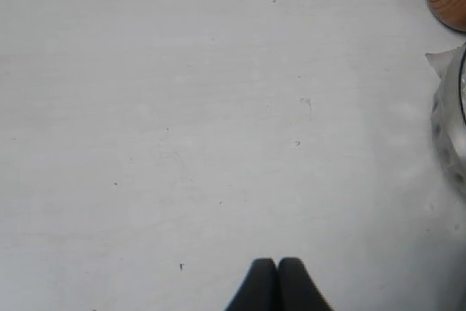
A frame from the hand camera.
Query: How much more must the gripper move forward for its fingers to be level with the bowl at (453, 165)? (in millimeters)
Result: The bowl at (453, 165) is 167 mm ahead.
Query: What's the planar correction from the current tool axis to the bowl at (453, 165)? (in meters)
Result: You'd move 0.115 m right and 0.021 m down.
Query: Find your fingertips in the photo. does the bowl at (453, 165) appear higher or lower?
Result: The bowl at (453, 165) is higher in the photo.
